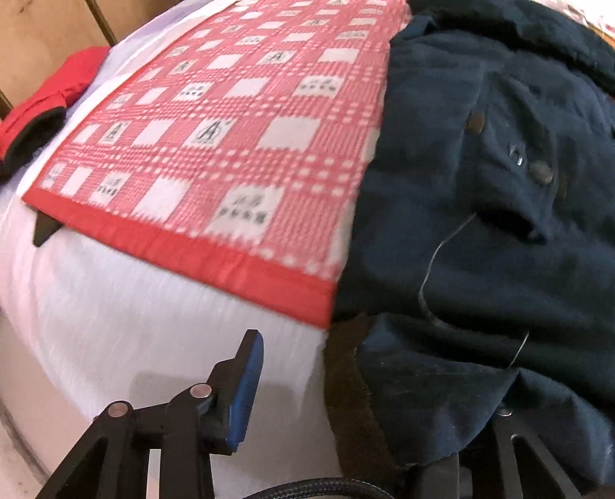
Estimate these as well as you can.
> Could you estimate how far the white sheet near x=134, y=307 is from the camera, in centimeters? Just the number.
12.7
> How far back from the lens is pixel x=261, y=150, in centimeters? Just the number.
16.4
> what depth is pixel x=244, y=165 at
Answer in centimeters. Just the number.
16.0
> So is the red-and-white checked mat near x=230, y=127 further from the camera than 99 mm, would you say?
yes
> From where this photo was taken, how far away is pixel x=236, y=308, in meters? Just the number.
0.123
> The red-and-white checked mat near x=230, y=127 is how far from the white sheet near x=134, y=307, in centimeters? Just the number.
15.2
